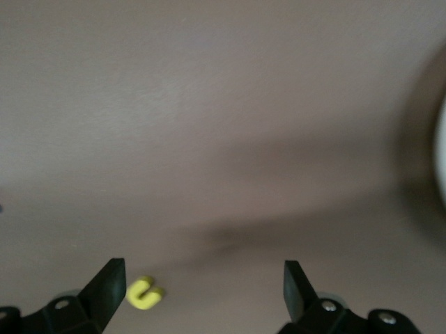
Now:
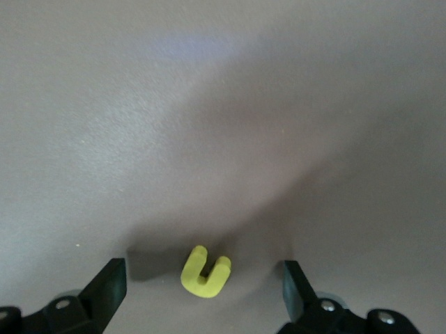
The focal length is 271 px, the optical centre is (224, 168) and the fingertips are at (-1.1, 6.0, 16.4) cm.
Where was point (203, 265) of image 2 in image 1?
[142, 289]
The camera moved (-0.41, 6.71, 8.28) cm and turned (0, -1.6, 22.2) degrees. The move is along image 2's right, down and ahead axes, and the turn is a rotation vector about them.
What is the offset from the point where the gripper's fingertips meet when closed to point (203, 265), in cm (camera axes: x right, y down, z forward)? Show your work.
In image 1: (142, 289)
Lens distortion: too large to triangulate
Estimated depth ≈ 14.1 cm
Right of the camera = (x - centre x) * depth / focal length = (203 - 224) * 14.1 / 271 = -1.1 cm
Down from the camera = (y - centre y) * depth / focal length = (265 - 168) * 14.1 / 271 = 5.0 cm
From the fingertips = (right, down, depth) - fingertips = (-1.1, 5.0, 14.1) - (-1.1, 6.0, 16.4) = (0.0, -1.0, -2.3) cm
Would the fingertips close on that exact spot? maybe
